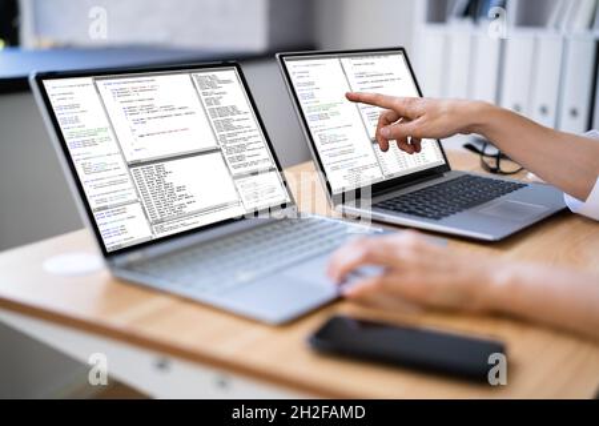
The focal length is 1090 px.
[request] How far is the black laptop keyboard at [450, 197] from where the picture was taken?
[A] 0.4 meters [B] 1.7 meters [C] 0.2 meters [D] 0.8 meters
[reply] [B]
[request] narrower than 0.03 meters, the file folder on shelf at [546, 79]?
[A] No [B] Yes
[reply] [A]
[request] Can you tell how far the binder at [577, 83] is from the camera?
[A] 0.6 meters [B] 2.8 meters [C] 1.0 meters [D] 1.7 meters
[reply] [B]
